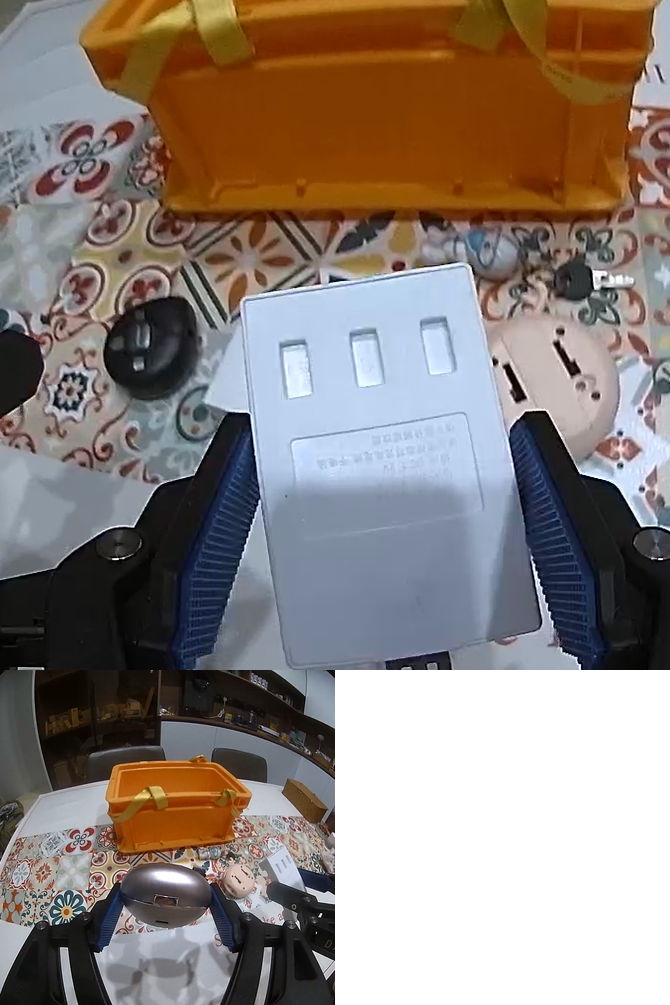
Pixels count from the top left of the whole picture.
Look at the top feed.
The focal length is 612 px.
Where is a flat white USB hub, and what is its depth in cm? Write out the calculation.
Location: (382, 465)
Opposite edges: (262, 489), (510, 448)
Size in pixels = √((510 - 262)² + (489 - 448)²) = 251 px
Real size ≈ 4.6 cm
Distance = focal length · real size / size in pixels = 612 · 4.6 / 251 = 11.2 cm
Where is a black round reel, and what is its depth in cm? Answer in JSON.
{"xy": [154, 350], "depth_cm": 30.1}
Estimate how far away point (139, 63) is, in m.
0.276
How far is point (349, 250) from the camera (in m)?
0.355
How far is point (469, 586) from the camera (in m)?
0.095
